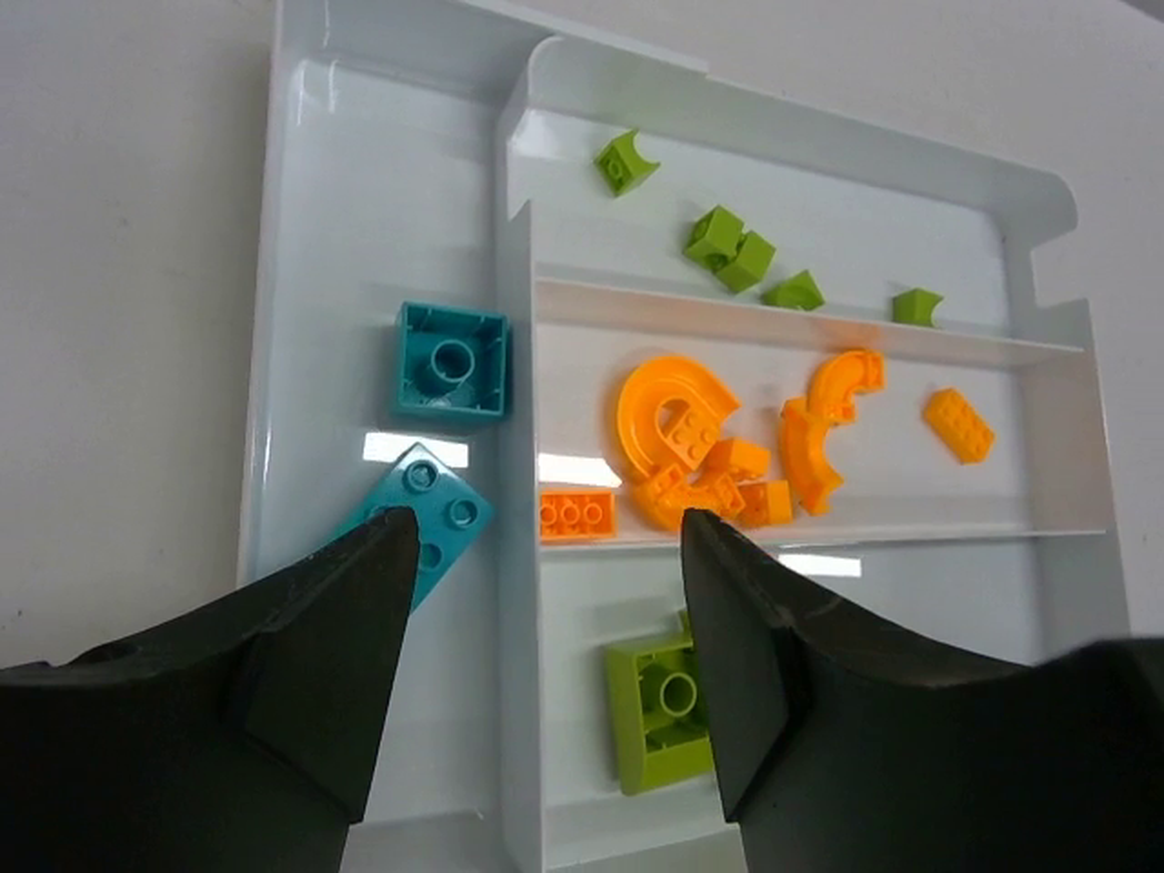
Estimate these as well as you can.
2 cm wide hole, the small square teal-blue plastic brick located at (450, 350) pass or not Answer: nope
For this image, determine the depth of the lime green lego located at (652, 681). Answer in centimetres. Reply in plain English. Answer: Maybe 22.2 cm.
In terms of distance to the camera, which is greater: the small square teal-blue plastic brick located at (450, 350) or the lime green brick located at (750, 264)? Reply in plain English. Answer: The lime green brick.
Please estimate how far the lime green brick located at (750, 264) lies from the small square teal-blue plastic brick located at (450, 350). Answer in centimetres. Reply in plain English. Answer: I'd say 11.9 cm.
